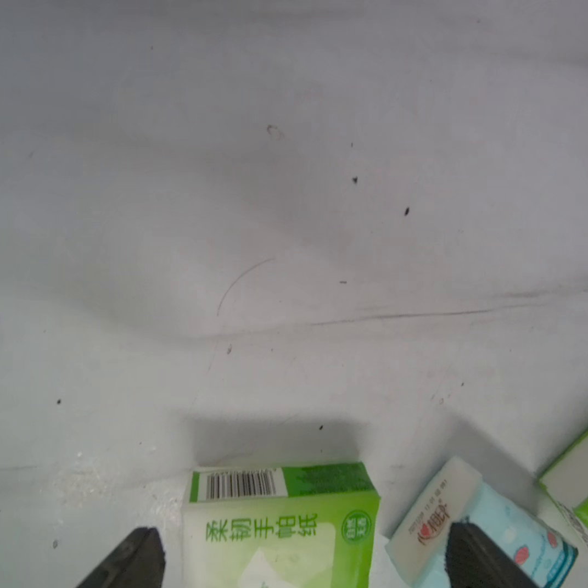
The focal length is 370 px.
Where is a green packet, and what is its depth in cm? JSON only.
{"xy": [278, 527], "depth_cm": 13.3}
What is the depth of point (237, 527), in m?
0.13
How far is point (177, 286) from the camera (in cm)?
13.5
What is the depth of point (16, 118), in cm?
11.5
